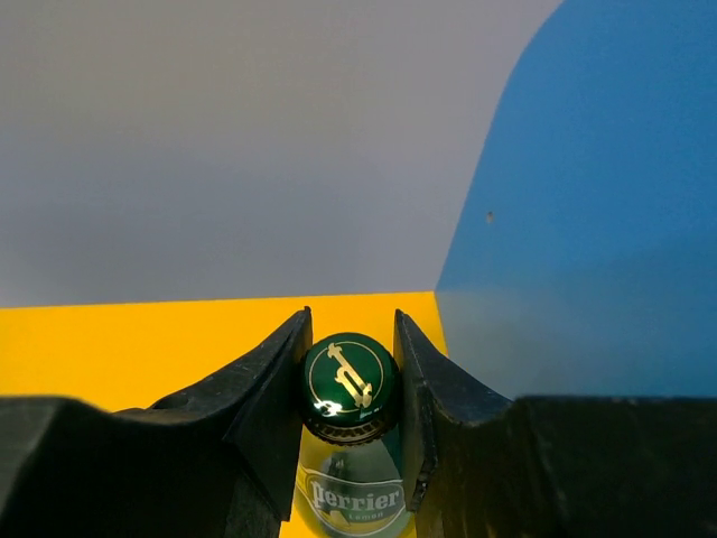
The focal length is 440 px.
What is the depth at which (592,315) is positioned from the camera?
16.0cm

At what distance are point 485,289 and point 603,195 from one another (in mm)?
114

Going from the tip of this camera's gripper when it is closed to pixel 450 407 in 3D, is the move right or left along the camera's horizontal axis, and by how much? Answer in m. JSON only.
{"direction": "right", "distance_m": 0.019}

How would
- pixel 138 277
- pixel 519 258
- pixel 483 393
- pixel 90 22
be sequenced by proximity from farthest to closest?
pixel 138 277, pixel 90 22, pixel 519 258, pixel 483 393

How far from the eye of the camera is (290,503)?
0.106 meters

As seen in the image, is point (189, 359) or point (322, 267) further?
point (322, 267)

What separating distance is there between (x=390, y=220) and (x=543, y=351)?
0.275 m

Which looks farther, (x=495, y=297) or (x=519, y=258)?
(x=495, y=297)

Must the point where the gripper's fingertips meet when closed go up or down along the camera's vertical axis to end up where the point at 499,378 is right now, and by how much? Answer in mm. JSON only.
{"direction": "down", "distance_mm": 43}

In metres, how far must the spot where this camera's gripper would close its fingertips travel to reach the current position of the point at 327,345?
0.034

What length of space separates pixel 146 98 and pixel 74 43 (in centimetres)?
5.3

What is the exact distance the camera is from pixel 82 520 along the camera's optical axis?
0.037 m

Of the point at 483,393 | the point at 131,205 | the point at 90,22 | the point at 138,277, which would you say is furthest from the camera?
the point at 138,277

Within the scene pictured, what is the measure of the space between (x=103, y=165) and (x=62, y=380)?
188 mm

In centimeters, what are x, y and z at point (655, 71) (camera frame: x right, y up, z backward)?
(8.3, 5.6, -12.6)

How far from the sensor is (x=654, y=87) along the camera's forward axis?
12.7 centimetres

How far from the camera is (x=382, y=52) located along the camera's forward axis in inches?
12.33

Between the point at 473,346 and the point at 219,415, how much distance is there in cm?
23.3

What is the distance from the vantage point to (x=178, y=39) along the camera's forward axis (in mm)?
299

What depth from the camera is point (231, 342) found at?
1.026 feet

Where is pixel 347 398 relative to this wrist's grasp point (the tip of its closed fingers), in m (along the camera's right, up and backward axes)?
(0.001, -0.014, 0.042)

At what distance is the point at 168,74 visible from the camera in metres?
0.318

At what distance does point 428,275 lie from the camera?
37.6 centimetres

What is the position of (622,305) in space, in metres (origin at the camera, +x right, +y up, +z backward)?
(0.084, -0.013, -0.144)

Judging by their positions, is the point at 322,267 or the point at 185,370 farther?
the point at 322,267

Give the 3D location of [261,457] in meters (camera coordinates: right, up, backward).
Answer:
(-0.019, -0.034, -0.079)

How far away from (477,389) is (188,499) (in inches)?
2.03
